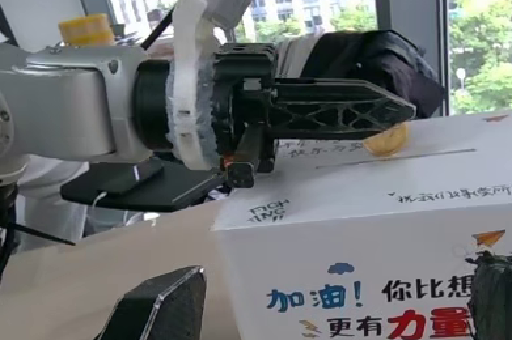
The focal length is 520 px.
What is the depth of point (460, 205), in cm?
20.9
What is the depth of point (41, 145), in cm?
27.2
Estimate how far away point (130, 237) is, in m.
0.570
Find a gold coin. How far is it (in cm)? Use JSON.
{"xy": [385, 137], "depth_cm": 26.6}
